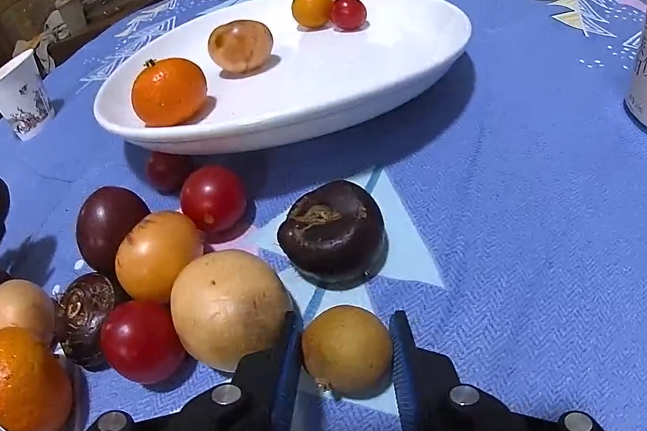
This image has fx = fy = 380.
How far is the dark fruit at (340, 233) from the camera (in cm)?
14.0
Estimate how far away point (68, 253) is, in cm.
17.9
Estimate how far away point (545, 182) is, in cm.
16.5
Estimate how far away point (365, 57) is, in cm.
25.1
